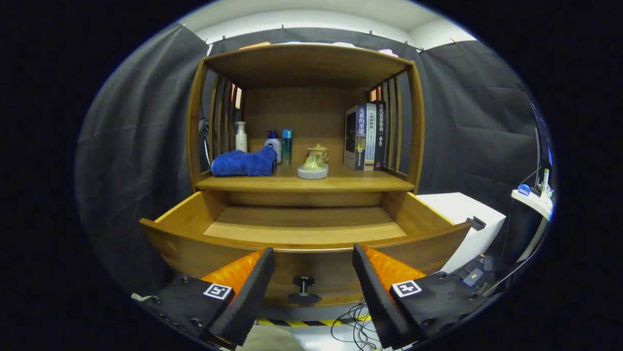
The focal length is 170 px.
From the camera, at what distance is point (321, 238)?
0.340m

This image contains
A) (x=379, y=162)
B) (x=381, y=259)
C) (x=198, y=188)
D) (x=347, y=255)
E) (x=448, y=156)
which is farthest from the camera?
(x=448, y=156)

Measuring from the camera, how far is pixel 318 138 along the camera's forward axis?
678mm

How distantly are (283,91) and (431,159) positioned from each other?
3.927ft

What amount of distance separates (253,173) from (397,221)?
40.8 cm

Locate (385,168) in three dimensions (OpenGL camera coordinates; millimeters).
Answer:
(243, 30, -506)

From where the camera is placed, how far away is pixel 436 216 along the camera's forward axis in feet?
0.799

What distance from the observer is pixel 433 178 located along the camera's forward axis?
1.067 meters

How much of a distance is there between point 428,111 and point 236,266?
148.1cm

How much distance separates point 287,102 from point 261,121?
0.462 ft

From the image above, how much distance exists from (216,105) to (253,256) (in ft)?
1.656

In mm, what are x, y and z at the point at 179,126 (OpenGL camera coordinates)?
(-906, 398, -826)

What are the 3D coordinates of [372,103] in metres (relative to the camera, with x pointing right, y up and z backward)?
(0.199, 0.274, -0.475)

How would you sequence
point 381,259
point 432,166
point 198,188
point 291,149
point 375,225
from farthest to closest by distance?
1. point 432,166
2. point 291,149
3. point 375,225
4. point 198,188
5. point 381,259

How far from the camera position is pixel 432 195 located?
656mm

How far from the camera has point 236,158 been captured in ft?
1.337

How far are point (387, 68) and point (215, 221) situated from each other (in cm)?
70.6

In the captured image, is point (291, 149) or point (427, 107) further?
point (427, 107)

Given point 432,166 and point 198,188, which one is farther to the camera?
point 432,166

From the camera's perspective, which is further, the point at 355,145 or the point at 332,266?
the point at 355,145

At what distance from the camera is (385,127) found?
0.494 m

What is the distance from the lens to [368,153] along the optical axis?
0.518m

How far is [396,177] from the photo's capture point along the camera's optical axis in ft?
1.404
